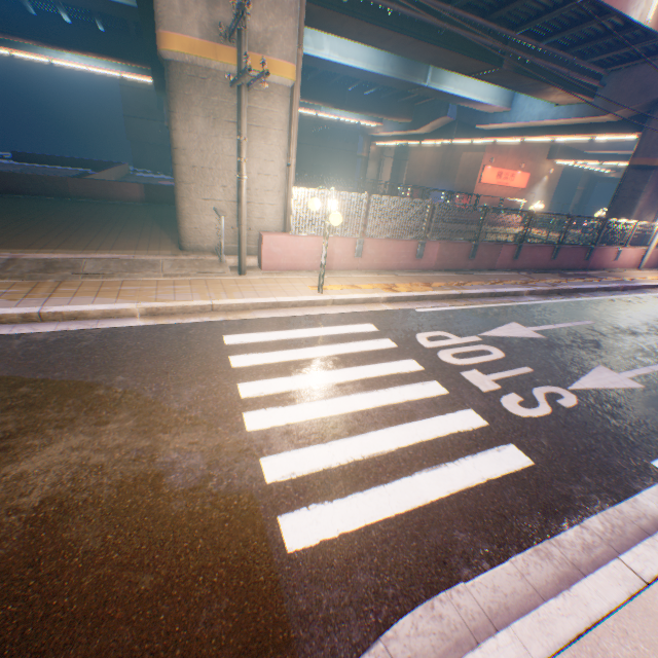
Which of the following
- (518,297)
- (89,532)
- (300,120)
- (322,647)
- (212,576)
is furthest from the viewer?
(300,120)

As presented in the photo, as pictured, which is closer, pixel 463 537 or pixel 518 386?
pixel 463 537

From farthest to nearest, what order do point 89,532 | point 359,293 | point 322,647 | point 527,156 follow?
point 527,156 > point 359,293 > point 89,532 > point 322,647

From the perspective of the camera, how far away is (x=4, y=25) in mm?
19391

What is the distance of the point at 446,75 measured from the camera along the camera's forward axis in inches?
778

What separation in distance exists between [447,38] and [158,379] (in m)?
17.3

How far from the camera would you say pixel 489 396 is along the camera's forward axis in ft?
17.4

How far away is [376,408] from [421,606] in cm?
236

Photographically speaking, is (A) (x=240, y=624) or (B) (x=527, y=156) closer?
(A) (x=240, y=624)

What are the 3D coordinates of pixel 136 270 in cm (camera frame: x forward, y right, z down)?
(782, -458, -138)

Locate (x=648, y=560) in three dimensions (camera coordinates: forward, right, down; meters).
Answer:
(2.89, 2.80, 2.04)

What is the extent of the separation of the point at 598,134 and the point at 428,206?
17095 mm

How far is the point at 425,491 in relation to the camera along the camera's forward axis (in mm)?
3520

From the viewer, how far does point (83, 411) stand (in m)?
3.99

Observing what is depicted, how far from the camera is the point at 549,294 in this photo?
36.9 ft

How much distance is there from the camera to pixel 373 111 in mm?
29719

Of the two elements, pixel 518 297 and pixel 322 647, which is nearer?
pixel 322 647

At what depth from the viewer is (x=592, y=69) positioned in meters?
16.8

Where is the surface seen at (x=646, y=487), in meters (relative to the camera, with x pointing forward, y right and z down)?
(3.93, 3.79, 1.90)

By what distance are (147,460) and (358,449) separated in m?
2.32

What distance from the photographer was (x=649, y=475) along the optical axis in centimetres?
412

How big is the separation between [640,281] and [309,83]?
2654 centimetres

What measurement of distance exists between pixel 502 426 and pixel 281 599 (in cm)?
361
